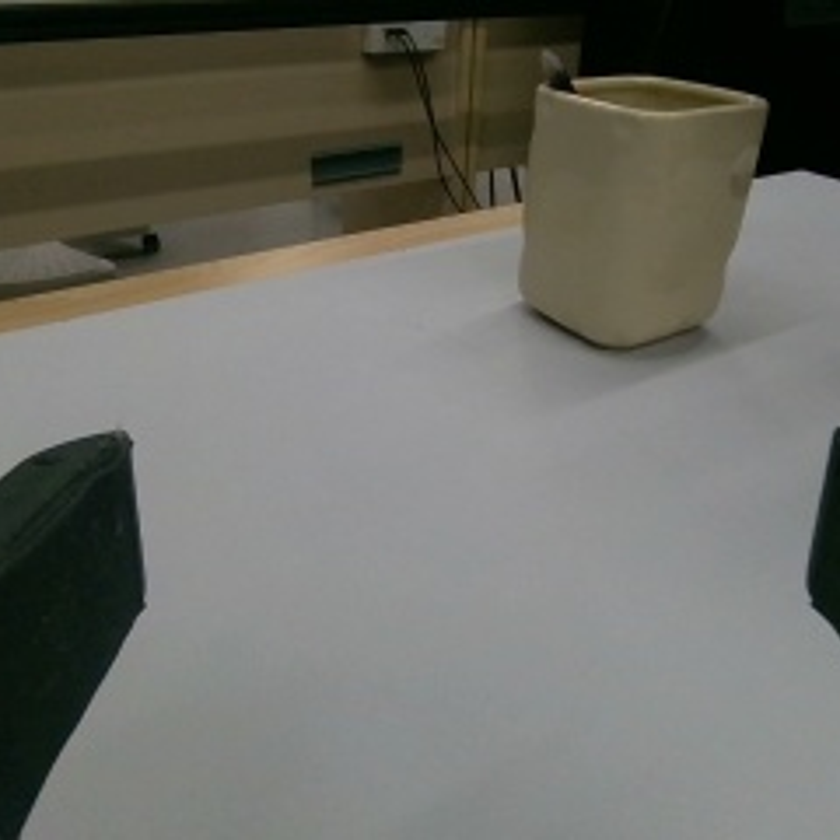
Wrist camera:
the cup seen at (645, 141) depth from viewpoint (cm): 29.9
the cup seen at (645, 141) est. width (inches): 3.8
